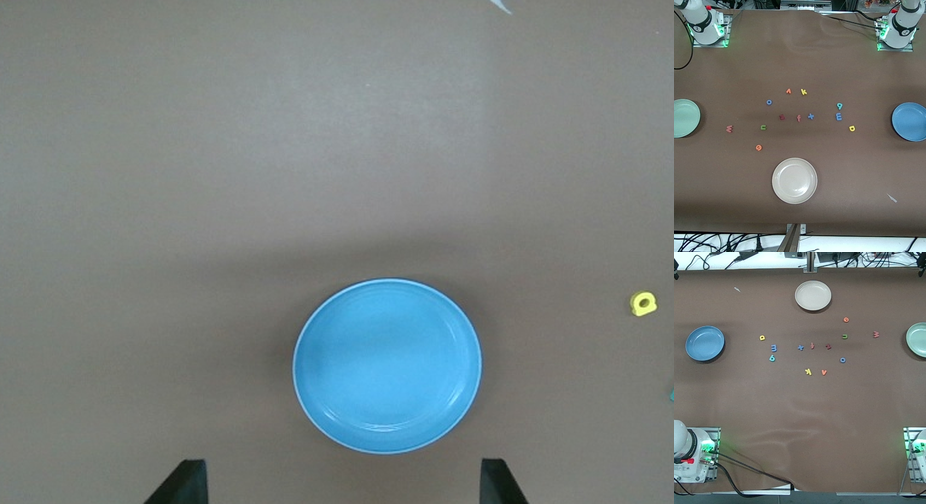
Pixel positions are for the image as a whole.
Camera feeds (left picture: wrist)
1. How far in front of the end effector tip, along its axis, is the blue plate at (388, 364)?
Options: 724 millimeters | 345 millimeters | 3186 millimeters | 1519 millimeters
345 millimeters
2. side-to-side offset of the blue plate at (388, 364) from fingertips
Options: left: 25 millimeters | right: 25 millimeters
right: 25 millimeters
